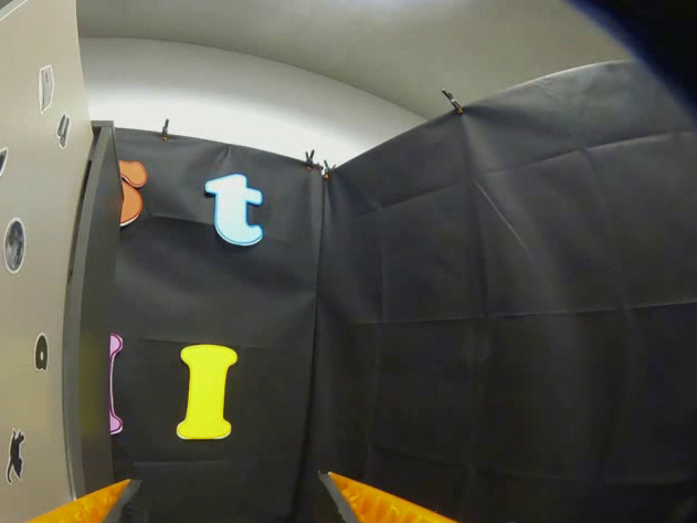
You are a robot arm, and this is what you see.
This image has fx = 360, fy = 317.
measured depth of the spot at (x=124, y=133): 32.9 in
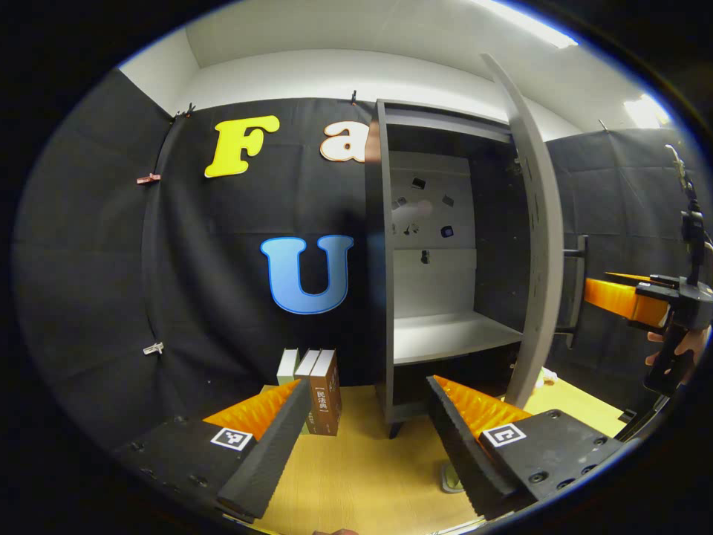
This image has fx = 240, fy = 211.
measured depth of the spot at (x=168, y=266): 26.4 in
